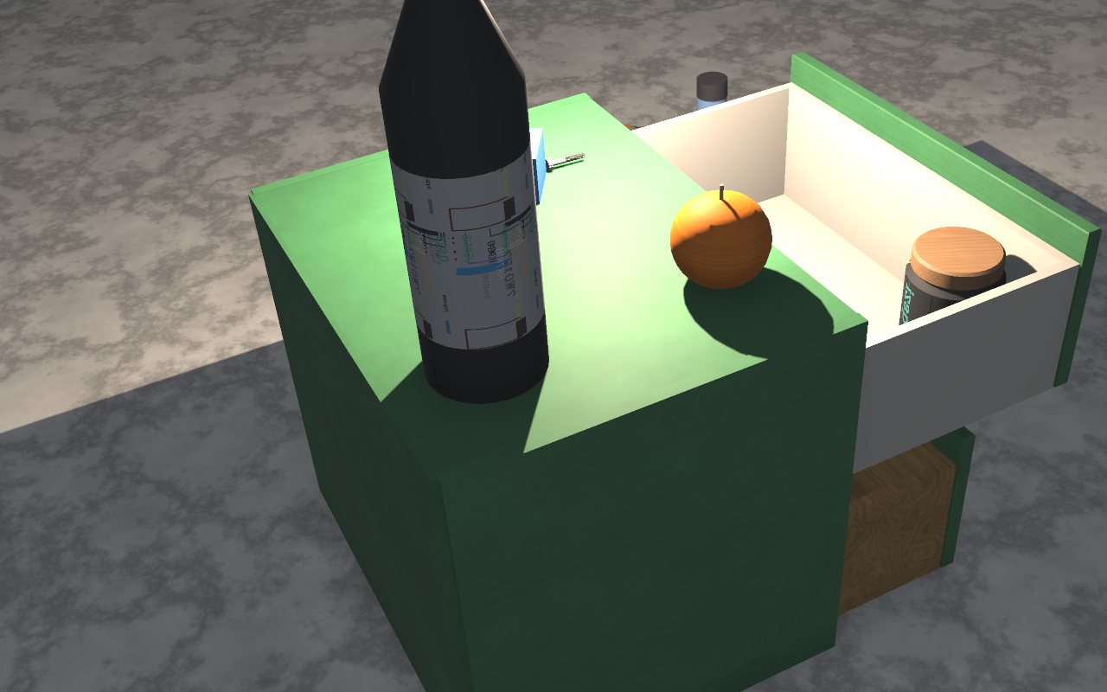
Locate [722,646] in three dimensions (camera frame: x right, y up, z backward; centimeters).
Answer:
(11.9, -21.1, -89.9)

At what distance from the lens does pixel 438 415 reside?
740 millimetres

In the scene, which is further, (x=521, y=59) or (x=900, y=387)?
(x=521, y=59)

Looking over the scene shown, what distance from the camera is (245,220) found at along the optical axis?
152.6 cm

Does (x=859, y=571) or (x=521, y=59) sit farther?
(x=521, y=59)

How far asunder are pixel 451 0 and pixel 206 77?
4.369 feet

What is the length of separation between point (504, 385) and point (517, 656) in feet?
0.597

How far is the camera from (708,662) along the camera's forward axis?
0.902 m

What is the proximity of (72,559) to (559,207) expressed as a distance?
0.533 meters

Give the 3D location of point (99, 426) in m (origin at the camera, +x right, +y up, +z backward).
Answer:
(-0.438, -0.077, -1.236)

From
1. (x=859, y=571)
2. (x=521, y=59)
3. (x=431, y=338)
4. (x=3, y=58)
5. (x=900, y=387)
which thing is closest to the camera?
(x=431, y=338)

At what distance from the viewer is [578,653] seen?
0.827m

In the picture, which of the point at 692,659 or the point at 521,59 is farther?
the point at 521,59

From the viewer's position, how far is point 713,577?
851mm

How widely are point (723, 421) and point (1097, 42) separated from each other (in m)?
1.260

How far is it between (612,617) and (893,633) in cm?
27.1

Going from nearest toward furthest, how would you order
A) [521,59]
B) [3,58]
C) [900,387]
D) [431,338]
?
[431,338] < [900,387] < [521,59] < [3,58]

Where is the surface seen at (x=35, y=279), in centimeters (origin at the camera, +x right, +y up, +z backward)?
(-58.7, 7.5, -145.1)

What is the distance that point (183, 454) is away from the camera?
1.194 m

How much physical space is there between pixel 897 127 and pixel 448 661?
541mm

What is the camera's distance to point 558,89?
174.8 cm

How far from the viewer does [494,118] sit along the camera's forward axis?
2.107ft

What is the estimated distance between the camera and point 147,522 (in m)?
1.125
